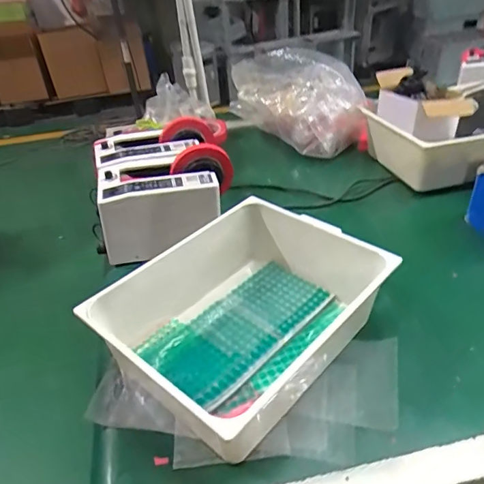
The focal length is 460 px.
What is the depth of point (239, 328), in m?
0.679
